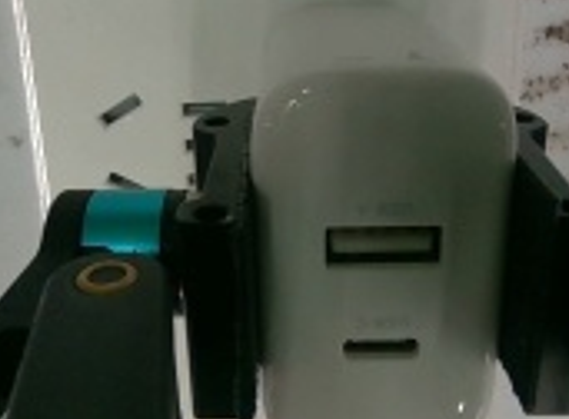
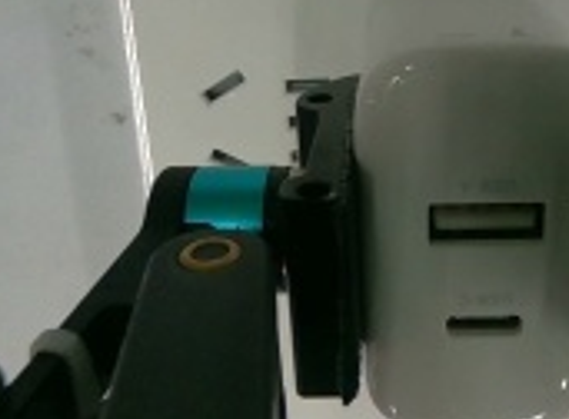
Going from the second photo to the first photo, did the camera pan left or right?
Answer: right
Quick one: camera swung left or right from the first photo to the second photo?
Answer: left
